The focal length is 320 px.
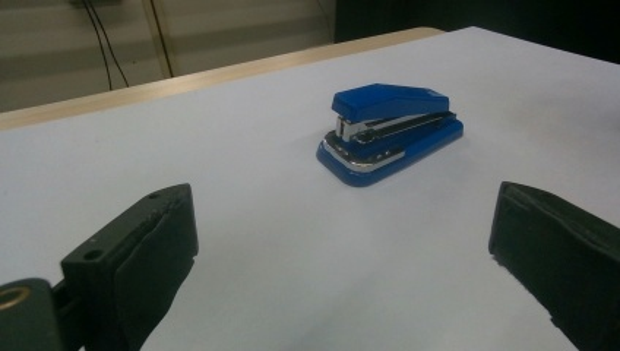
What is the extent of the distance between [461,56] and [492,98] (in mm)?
132

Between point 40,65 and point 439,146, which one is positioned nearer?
point 439,146

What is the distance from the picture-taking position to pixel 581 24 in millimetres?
677

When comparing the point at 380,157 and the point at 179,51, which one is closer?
the point at 380,157

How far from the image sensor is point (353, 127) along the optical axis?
22.6 cm

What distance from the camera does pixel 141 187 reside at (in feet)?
0.75

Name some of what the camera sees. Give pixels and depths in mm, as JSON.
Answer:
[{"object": "stapler", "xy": [391, 132], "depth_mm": 245}]

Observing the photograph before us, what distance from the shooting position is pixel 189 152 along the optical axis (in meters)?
0.26

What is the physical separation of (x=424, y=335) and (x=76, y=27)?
1368 mm

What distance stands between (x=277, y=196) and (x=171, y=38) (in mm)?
1332

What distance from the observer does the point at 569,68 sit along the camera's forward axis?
1.367 ft

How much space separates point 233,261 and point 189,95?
222 mm

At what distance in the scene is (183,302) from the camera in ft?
0.54

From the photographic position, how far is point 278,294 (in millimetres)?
169

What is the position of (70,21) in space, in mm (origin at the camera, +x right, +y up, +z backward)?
(-794, 513, -1044)

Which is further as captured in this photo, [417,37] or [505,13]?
[505,13]

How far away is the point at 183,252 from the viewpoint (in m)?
0.08

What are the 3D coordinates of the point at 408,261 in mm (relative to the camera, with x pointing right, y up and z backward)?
(58, -50, -186)
